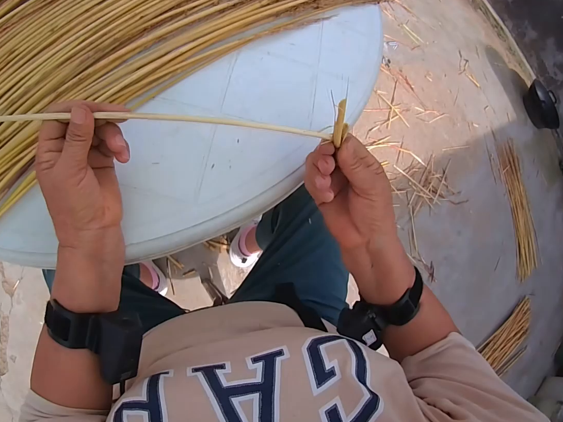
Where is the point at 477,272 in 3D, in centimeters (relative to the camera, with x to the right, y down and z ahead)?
(94.6, 30.0, 128.7)

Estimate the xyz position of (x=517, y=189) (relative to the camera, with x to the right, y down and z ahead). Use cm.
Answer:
(141.9, -10.4, 150.1)

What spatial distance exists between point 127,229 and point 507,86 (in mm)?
2637

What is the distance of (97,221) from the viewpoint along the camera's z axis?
212 millimetres

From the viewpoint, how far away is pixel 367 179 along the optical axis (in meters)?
0.27

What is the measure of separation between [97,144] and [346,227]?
23.7cm

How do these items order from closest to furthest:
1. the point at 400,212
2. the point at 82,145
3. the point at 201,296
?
the point at 82,145 < the point at 201,296 < the point at 400,212

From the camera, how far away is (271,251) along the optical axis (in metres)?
0.53

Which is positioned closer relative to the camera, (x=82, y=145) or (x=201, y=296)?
(x=82, y=145)

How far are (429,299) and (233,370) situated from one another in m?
0.23

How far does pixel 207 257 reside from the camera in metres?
0.96

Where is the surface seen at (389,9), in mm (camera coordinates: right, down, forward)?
(663, -1146, 1498)

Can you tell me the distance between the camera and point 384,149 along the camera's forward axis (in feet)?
4.09

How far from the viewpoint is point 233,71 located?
12.92 inches

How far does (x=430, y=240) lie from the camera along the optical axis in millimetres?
1240

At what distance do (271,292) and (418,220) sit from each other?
3.193ft

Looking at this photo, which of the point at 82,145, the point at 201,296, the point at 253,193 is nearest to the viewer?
the point at 82,145

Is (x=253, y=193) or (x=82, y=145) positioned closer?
(x=82, y=145)

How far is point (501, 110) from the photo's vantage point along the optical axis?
1.69m

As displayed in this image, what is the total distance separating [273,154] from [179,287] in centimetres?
73.8

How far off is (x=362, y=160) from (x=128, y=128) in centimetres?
22.7

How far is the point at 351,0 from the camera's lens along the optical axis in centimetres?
39.7
